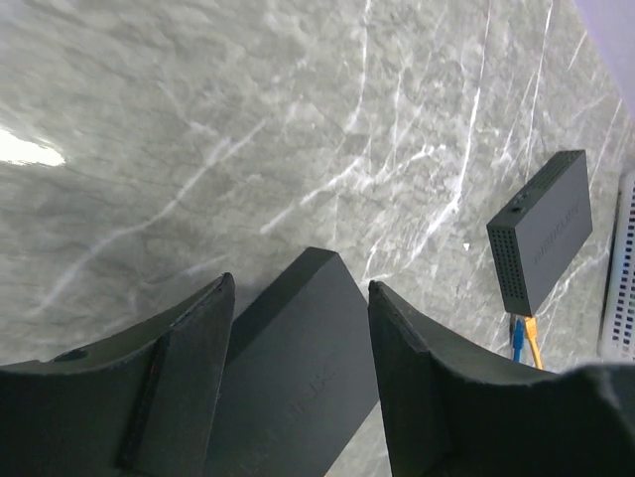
To spot the yellow plug near the end of an edge-to-edge sweep of the photo, should the sweep begin at the left or right edge?

left

To drag a selection box from the center of the yellow plug to the center of the black TP-LINK switch in top-origin pixel coordinates, would the y displacement be positive or negative?

negative

Hit the black TP-LINK switch from its right side, as seen in the image: would it move toward the picture's middle?

yes

If the camera rolled a half turn around its lens axis, which side of the image would the yellow plug be on, left or right?

left

